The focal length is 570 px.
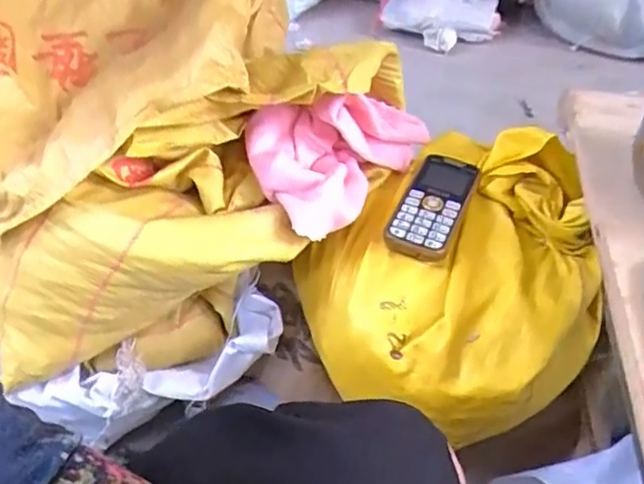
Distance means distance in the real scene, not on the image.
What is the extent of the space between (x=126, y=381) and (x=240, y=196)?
0.208 metres

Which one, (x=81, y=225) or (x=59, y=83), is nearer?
(x=81, y=225)

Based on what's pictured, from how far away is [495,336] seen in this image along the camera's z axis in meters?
0.474

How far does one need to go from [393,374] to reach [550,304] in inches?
6.18

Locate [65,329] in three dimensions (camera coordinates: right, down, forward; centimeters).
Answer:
(-23.2, 7.9, 51.6)

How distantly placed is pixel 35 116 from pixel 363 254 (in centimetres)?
32.4

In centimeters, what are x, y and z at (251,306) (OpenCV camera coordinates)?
(-7.2, 6.5, 58.3)

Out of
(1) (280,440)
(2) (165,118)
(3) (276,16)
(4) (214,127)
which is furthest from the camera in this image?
(3) (276,16)

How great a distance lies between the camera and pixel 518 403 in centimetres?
46.8

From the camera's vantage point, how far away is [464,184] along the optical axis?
22.66 inches

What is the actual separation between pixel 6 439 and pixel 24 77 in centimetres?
37.6

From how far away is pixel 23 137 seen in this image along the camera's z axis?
1.671 ft

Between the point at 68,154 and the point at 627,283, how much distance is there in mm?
436

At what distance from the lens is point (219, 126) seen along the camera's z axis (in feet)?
1.685

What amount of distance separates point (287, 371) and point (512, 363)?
22.7 centimetres

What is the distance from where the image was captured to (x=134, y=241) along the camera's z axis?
0.459 m

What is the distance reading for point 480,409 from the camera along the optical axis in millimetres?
467

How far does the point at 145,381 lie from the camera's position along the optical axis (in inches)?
22.23

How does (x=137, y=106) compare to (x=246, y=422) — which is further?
(x=137, y=106)

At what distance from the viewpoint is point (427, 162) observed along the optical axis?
0.579 meters

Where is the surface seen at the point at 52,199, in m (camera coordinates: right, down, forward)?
(-0.215, -0.034, 0.456)

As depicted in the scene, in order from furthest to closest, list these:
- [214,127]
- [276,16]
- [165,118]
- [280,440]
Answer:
[276,16]
[214,127]
[165,118]
[280,440]

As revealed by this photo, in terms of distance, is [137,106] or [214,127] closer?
[137,106]
